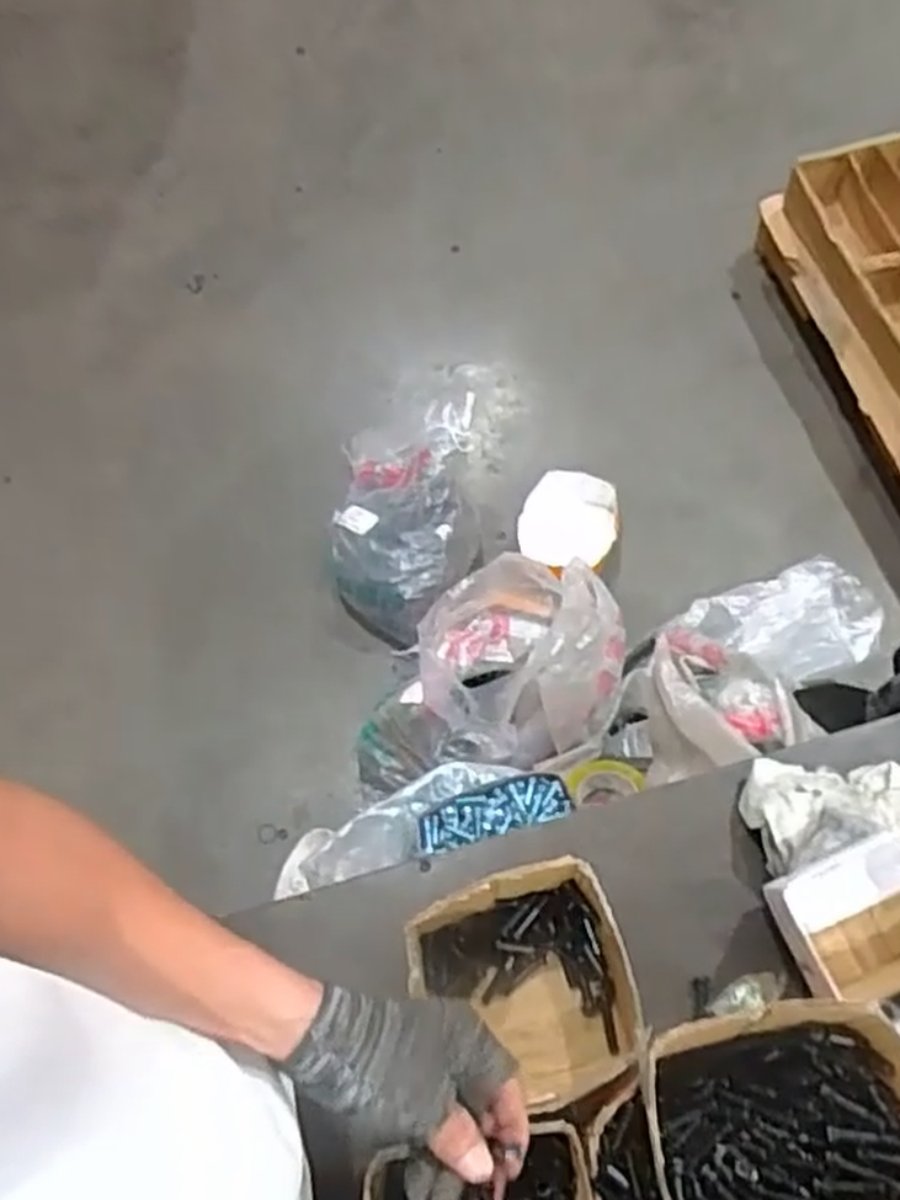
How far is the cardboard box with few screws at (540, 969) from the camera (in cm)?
65.5
